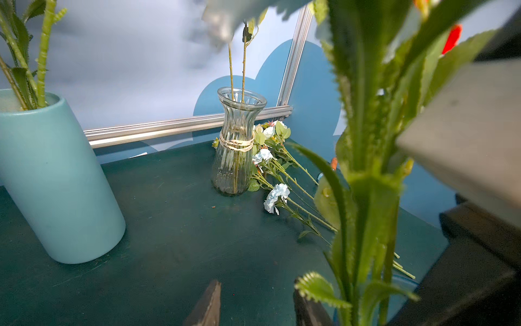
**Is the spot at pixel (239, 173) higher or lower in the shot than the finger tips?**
Higher

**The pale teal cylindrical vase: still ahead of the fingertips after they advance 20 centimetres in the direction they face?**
No

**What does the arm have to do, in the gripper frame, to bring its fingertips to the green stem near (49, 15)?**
15.2 centimetres left / 12.6 centimetres up / 10.8 centimetres forward

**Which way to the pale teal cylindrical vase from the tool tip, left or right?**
left

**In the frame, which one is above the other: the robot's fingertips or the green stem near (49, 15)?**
The green stem near (49, 15)

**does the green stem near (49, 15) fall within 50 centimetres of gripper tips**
Yes

